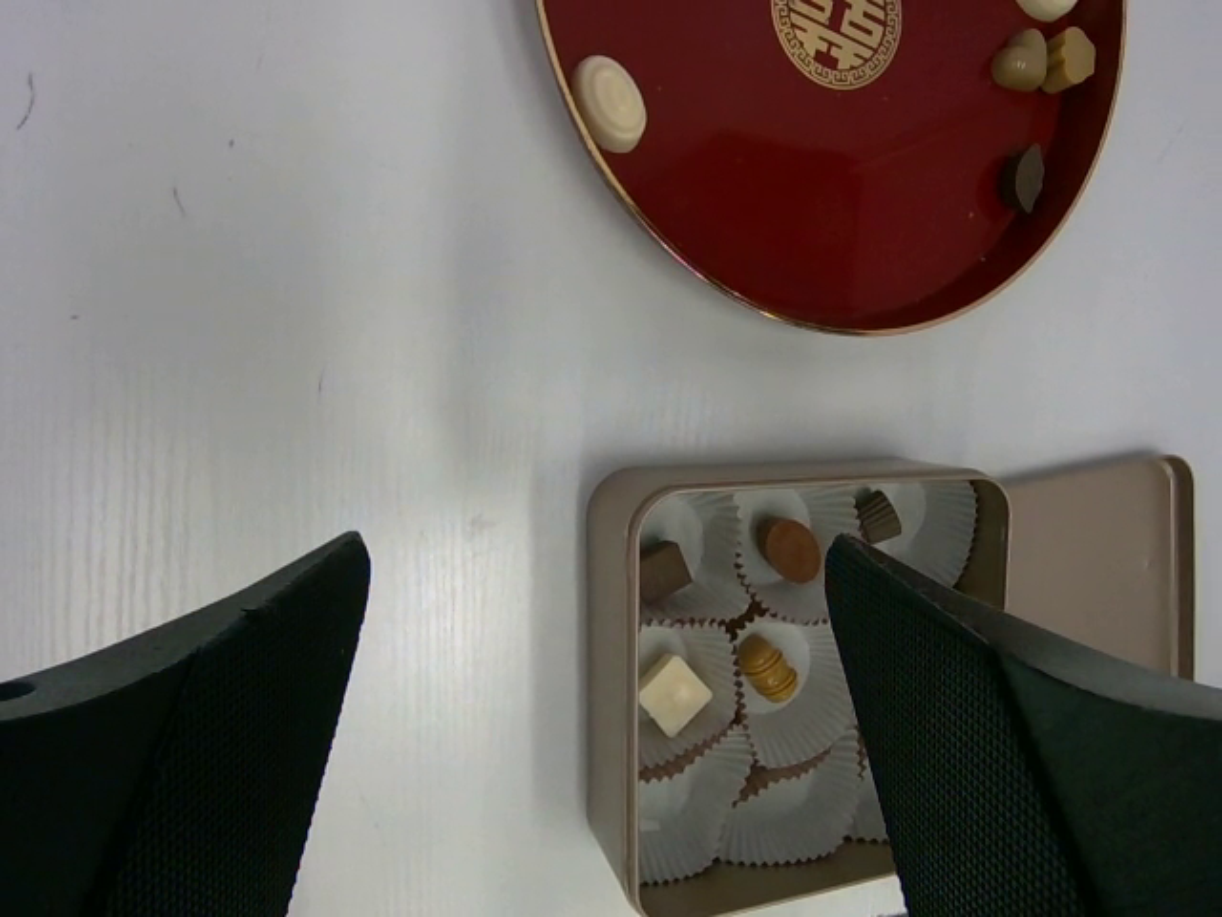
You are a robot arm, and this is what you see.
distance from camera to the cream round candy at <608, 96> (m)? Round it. It's 0.30 m away.
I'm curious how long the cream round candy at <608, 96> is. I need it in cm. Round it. About 4 cm, I think.
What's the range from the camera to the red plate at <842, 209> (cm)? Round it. 35 cm or so.
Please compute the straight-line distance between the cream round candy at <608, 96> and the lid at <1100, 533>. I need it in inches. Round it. The distance is about 14 in.
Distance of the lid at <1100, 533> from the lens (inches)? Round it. 17 in.
